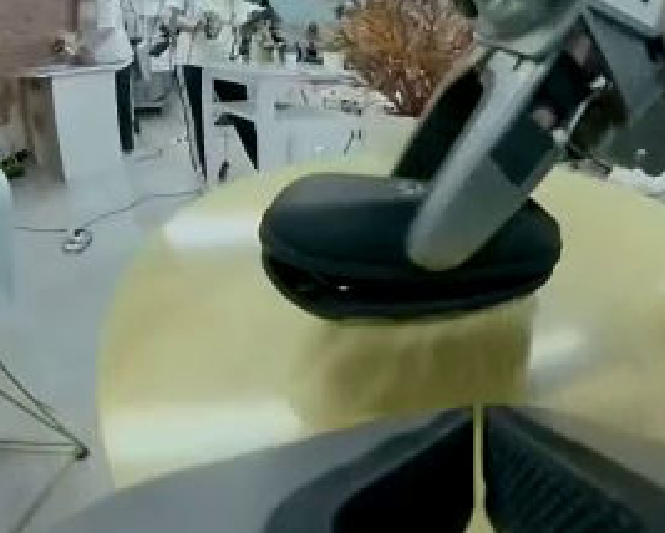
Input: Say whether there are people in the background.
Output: Yes, there are.
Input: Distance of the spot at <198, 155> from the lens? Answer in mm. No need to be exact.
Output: 2149
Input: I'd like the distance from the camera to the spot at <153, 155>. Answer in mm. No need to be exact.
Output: 3147
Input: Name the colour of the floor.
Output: Light grey
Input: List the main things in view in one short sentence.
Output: A dark zippered case, a pale yellow round table, gripper parts, a dried orange-brown plant, white desks, people and a cable on the floor are in view.
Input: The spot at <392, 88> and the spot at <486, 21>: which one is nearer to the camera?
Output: spot at <486, 21>
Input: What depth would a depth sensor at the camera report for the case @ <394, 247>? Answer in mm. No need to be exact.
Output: 152
